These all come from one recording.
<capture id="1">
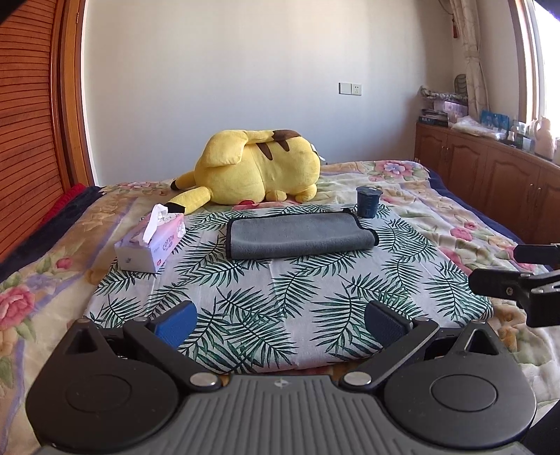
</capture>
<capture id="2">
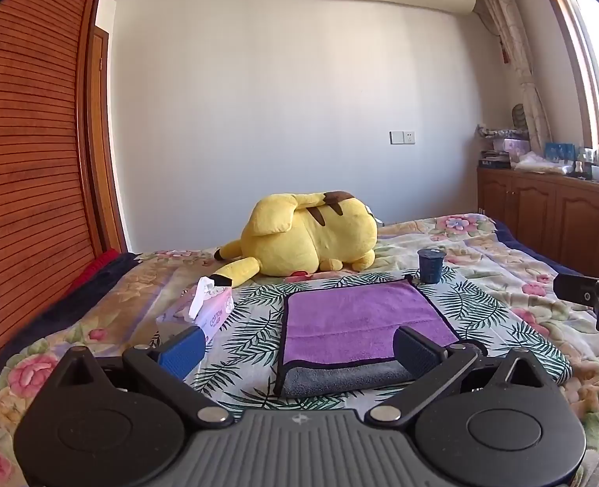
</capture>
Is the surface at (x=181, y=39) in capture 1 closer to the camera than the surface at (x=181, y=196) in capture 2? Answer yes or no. Yes
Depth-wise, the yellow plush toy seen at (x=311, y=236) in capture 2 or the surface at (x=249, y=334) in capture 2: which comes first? surface at (x=249, y=334) in capture 2
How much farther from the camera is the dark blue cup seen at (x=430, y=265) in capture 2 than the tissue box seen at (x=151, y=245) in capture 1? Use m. 0.192
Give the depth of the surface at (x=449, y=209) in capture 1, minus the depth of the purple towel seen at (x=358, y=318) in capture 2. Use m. 0.243
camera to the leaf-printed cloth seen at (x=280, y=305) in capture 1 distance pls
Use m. 0.362
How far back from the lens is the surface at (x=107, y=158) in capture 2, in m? 1.567
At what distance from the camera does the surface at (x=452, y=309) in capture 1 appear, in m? 0.327
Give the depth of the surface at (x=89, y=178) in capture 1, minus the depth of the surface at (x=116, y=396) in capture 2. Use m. 1.397
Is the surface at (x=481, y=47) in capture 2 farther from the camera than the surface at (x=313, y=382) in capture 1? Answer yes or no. Yes
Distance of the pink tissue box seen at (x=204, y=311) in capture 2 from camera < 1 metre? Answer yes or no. Yes
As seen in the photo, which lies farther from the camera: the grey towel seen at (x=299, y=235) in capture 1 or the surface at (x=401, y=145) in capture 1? surface at (x=401, y=145) in capture 1
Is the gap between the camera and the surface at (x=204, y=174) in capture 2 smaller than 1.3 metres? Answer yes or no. No
